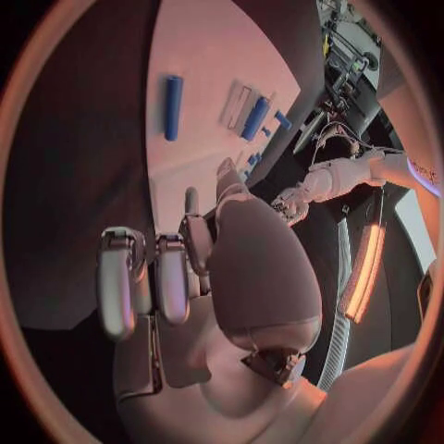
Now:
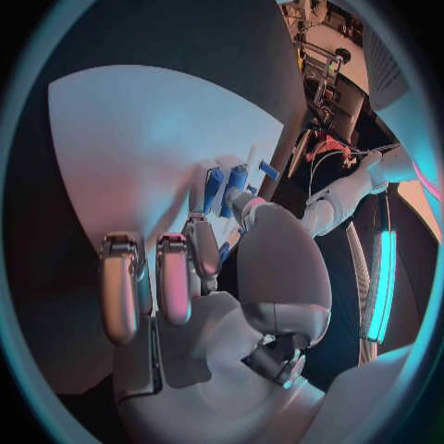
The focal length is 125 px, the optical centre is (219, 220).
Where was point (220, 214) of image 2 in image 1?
[242, 134]
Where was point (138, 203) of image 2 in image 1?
[191, 83]
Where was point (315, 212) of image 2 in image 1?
[317, 176]
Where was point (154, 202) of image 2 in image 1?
[201, 90]
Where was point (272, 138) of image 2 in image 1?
[289, 95]
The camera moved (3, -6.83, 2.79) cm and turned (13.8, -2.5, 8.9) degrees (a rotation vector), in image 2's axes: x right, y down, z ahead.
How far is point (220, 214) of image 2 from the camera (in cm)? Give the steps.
In image 1: (242, 134)
Lens distortion: too large to triangulate
Depth by eye ≈ 17.8 cm
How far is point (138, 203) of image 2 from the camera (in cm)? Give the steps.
In image 1: (191, 83)
Lens distortion: too large to triangulate
Depth by eye ≈ 9.2 cm
